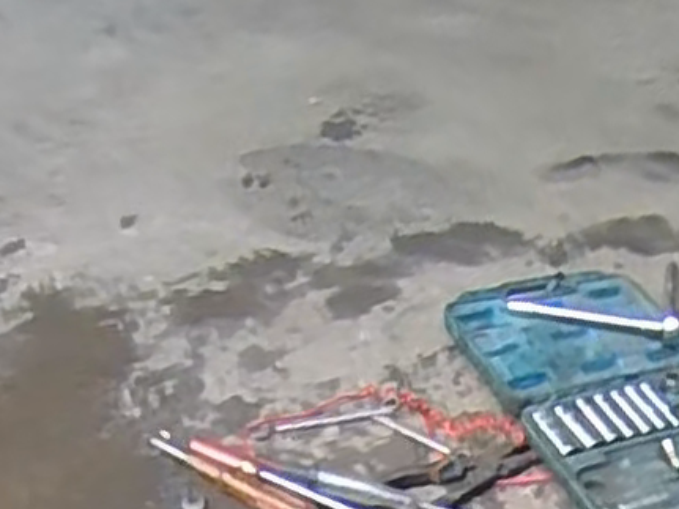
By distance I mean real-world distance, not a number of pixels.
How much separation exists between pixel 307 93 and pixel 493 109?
28.1 centimetres

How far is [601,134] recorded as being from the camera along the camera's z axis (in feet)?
5.064

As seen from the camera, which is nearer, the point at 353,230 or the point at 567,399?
the point at 567,399

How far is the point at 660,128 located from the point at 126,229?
783 millimetres

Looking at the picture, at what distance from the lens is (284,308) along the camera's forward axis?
122.8cm

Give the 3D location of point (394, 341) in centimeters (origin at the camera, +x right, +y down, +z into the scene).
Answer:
(6.2, 9.6, 116.9)

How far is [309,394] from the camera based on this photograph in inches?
43.41

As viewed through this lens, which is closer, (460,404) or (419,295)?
(460,404)

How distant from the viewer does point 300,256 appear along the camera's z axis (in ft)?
4.294

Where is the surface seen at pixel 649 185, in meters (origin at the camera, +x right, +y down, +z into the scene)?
(0.419, -0.093, 1.412)

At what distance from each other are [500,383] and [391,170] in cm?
47.7

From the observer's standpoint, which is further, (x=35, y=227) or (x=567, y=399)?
(x=35, y=227)

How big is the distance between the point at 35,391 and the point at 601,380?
1.886 feet

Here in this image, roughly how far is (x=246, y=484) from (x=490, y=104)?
81.5 centimetres

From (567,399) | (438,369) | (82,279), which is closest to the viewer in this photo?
(567,399)

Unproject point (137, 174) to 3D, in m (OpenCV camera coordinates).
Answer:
(-0.264, -0.105, 1.424)

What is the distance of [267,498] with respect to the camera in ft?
3.188

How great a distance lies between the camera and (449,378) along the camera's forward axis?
44.18 inches

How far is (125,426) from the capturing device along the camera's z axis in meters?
1.070

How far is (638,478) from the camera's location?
3.100ft

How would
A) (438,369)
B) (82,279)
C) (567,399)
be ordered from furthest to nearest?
(82,279), (438,369), (567,399)

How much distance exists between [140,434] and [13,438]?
0.121 m

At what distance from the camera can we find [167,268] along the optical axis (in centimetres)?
128.1
